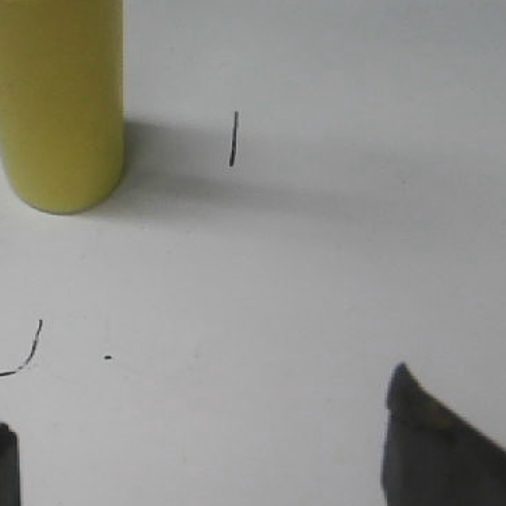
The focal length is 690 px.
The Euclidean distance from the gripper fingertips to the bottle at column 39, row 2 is 17.4 centimeters.
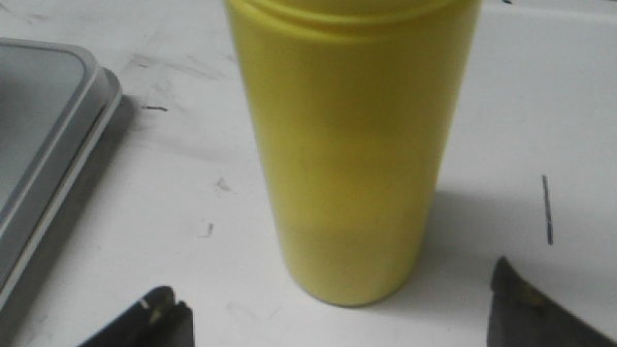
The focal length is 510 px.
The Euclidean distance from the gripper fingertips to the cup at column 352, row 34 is 6.3 centimeters.
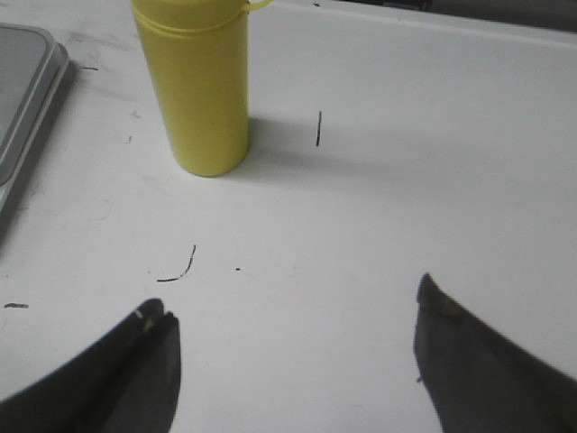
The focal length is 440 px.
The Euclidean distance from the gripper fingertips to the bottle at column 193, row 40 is 17.5 centimeters.
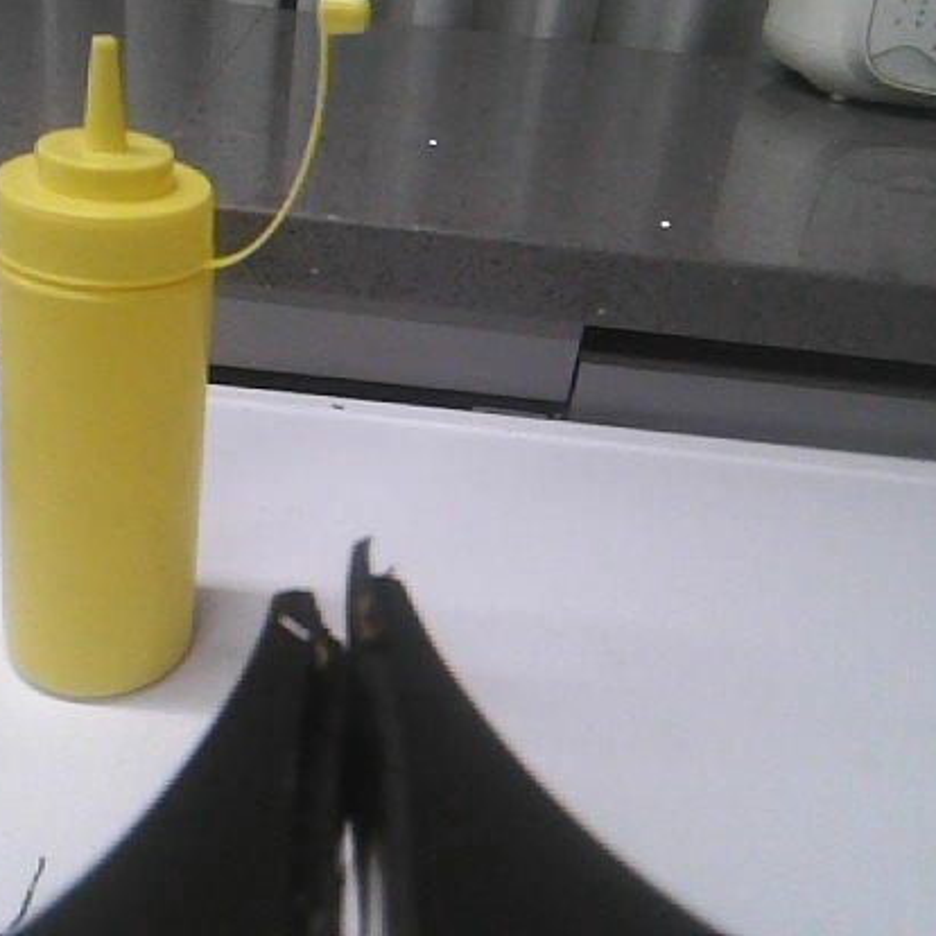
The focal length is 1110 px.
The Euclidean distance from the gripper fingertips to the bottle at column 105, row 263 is 19.6 centimeters.
